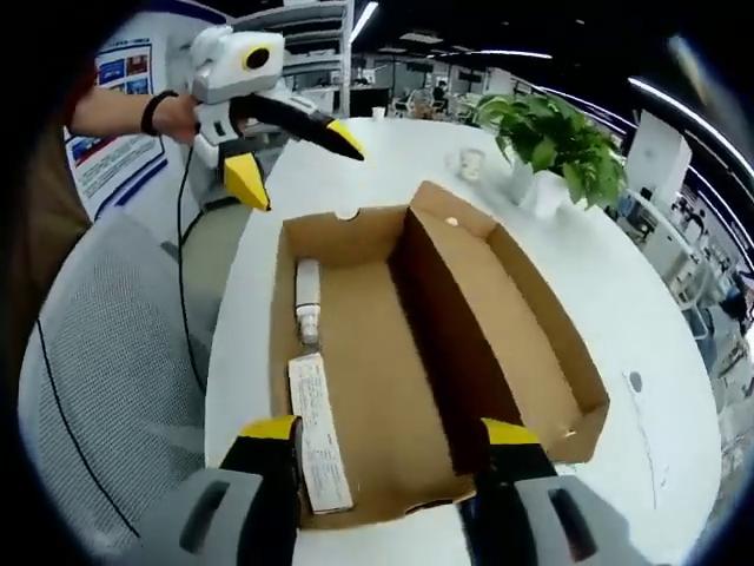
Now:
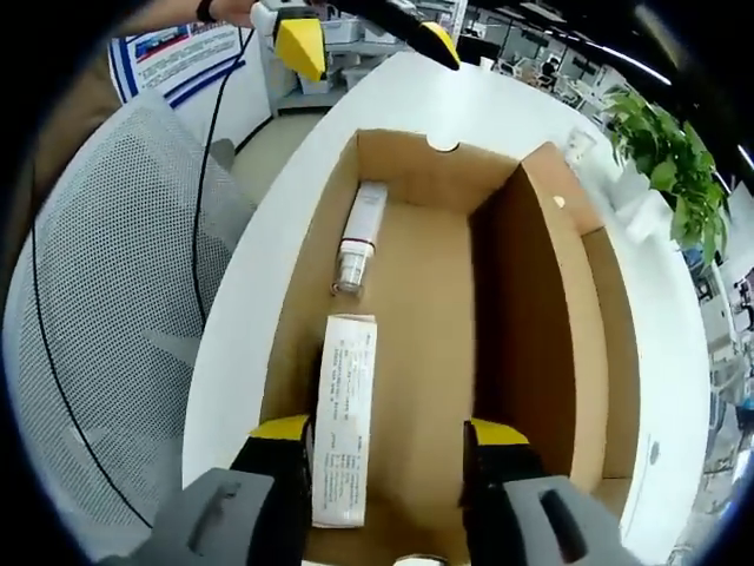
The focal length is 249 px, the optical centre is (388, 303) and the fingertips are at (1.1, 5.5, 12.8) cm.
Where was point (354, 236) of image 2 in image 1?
[303, 302]
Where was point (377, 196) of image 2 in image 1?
[312, 268]
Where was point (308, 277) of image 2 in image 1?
[281, 340]
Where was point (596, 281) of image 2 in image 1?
[509, 270]
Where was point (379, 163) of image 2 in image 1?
[306, 242]
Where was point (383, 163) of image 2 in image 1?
[309, 242]
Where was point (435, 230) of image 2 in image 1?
[362, 280]
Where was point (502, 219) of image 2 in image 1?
[409, 255]
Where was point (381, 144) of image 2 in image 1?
[303, 228]
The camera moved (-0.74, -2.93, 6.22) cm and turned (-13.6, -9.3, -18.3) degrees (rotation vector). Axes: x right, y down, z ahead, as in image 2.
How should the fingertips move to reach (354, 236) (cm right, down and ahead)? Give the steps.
Same point in image 1: (303, 302)
Lens distortion: too large to triangulate
Depth ≈ 19.7 cm
Right of the camera ≈ -2.8 cm
Down from the camera ≈ -5.5 cm
From the fingertips = (right, down, depth) − fingertips = (-2.8, -5.5, 19.7) − (1.1, 5.5, 12.8) = (-3.9, -11.0, 6.9) cm
Between the fingers? no
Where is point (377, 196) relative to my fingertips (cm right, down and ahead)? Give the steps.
Same point in image 1: (312, 268)
Lens distortion: small
With the camera's turn undone = (312, 268) rotated by (13.6, 9.3, 18.3) degrees = (375, 190)
Shift in y = 190 − 196 = -6 px, too small to triangulate
Depth ≈ 21.9 cm
Right of the camera ≈ -1.0 cm
Down from the camera ≈ -10.1 cm
From the fingertips = (right, down, depth) − fingertips = (-1.0, -10.1, 21.9) − (1.1, 5.5, 12.8) = (-2.1, -15.6, 9.1) cm
Between the fingers? no
